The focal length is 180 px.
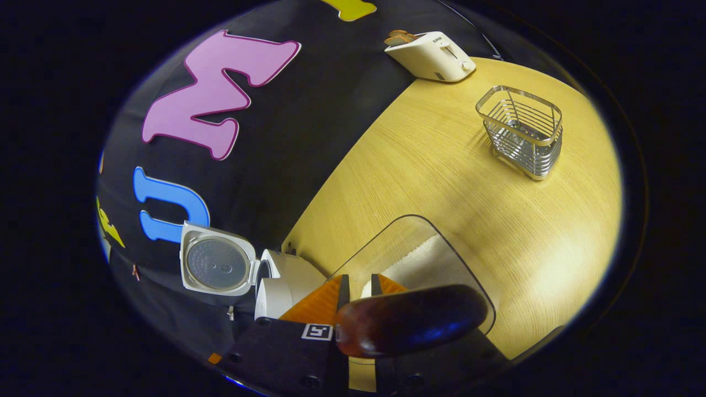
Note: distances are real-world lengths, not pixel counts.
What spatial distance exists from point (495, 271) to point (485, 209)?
0.102 metres

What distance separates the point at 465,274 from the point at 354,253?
0.256 m

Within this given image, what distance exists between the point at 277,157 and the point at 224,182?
16.5 centimetres

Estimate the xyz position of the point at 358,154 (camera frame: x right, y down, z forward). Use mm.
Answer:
(16, -166, 507)

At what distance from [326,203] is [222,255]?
36.8cm

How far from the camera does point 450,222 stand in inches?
9.55

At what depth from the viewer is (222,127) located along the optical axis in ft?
0.910

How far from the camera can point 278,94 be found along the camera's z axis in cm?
29.9

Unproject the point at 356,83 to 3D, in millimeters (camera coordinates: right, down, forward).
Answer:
(7, -357, 364)

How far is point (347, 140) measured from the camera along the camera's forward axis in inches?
19.66

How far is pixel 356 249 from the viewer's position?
1.295ft

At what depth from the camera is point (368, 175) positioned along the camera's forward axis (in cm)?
44.6

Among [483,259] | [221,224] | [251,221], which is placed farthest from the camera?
[251,221]

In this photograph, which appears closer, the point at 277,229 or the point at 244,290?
the point at 244,290

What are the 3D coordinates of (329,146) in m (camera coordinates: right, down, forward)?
(-0.070, -0.186, 0.483)

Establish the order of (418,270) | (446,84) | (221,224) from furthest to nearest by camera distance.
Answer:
(221,224)
(446,84)
(418,270)

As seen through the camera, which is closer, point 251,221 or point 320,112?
point 320,112

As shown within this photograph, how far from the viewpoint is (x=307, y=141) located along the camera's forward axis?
17.13 inches

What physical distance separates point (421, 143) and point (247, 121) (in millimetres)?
392

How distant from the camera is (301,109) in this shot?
359 mm

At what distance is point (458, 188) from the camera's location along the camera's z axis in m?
0.251

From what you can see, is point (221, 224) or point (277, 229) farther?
point (277, 229)

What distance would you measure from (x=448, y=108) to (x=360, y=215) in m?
0.357
